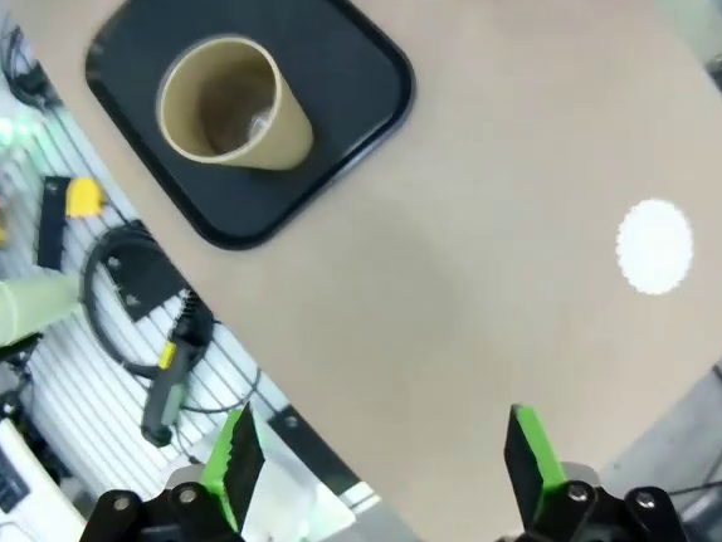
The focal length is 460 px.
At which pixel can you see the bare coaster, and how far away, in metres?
[655, 245], 0.405 metres

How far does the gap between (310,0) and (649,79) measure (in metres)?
0.36

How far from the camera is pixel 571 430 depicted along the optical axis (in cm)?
43.5

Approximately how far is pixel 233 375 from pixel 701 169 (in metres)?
0.65

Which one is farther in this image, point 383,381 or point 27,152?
point 27,152

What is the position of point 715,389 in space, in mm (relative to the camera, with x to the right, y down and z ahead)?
(1287, 415, 1263)

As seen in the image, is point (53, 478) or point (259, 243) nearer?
point (259, 243)

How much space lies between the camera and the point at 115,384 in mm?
636

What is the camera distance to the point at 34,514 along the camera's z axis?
0.61 metres

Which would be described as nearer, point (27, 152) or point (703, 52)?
point (27, 152)

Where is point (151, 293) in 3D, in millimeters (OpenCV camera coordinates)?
(-296, 30, 599)

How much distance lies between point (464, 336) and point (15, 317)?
0.55 metres

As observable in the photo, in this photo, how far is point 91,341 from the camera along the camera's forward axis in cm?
63.3

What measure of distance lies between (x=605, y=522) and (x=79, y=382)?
0.78 meters

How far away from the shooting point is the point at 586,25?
388 millimetres

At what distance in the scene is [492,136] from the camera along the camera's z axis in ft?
1.35

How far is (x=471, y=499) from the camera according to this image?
17.86 inches

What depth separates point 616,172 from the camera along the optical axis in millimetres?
402

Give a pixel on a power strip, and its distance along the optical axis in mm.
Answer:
(169, 387), 576 mm
